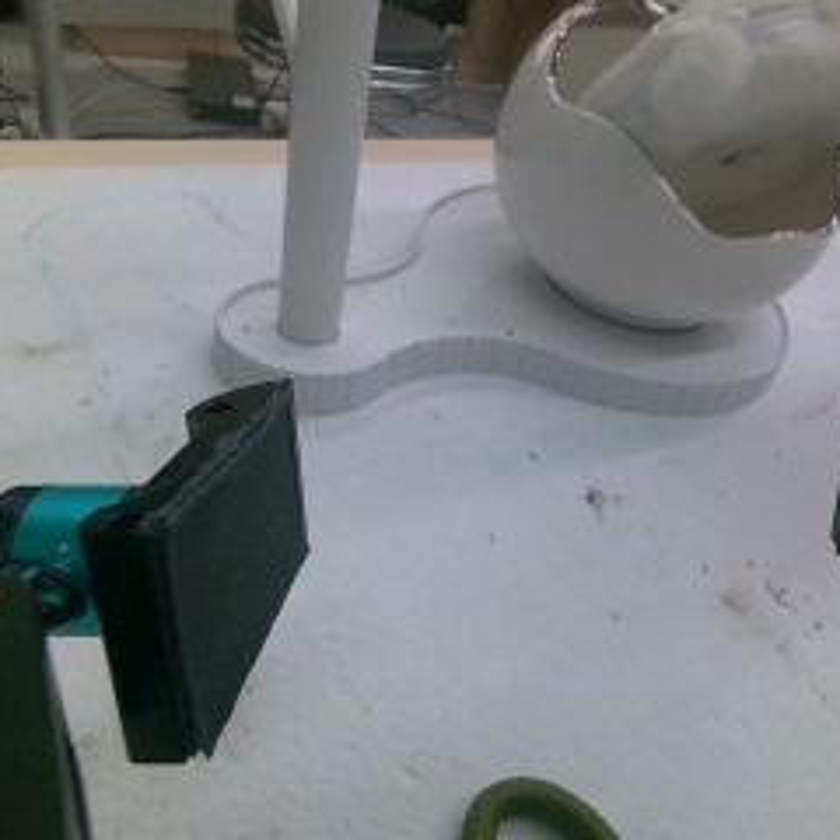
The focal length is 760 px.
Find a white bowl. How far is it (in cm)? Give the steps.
Pixel: (670, 250)
Opposite edges: (515, 77), (791, 286)
Size in pixels = √((791 - 515)² + (286 - 77)²) = 346 px
True size ≈ 12.4 cm
Depth = focal length × true size / size in pixels = 760 × 12.4 / 346 = 27.2 cm
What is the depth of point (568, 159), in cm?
24.8
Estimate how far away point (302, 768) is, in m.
0.151
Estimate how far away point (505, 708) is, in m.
0.172
